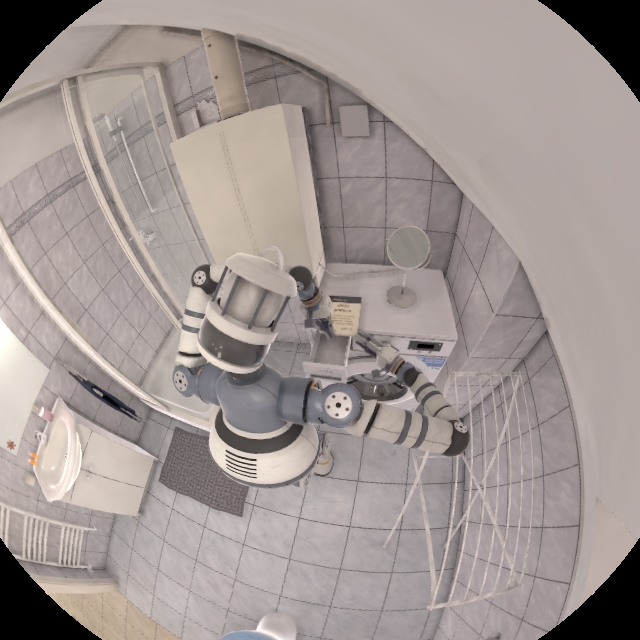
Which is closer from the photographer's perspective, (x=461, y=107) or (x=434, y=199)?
(x=461, y=107)

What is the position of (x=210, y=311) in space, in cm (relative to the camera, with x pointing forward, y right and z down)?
(37.5, -19.0, -1.5)

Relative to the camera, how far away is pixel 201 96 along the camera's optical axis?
607 mm

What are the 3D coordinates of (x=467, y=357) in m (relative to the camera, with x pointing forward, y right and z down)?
(0.802, 0.594, 0.151)

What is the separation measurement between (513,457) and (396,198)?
1.27 metres

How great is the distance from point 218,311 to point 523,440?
1160 mm

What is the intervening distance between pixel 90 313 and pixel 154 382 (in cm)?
80.4

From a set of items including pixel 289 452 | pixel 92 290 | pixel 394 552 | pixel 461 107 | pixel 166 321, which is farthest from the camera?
pixel 166 321

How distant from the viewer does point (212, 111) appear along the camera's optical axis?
611 mm

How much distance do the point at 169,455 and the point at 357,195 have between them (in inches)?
82.90

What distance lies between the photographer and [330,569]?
0.78m

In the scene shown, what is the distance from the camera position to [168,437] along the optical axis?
142.3 cm

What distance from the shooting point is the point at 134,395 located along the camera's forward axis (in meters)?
1.43

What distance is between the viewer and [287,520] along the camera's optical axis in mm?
1021

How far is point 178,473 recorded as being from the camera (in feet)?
4.01

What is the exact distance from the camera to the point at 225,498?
111.8 centimetres

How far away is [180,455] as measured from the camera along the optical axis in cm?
132.1

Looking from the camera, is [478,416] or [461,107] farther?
[478,416]

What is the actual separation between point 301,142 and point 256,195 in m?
0.25

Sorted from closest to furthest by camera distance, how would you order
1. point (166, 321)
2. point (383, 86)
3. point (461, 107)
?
1. point (461, 107)
2. point (383, 86)
3. point (166, 321)

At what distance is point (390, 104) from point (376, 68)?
25.6 cm

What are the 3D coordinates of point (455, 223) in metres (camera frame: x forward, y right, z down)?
(0.914, 0.644, -0.459)
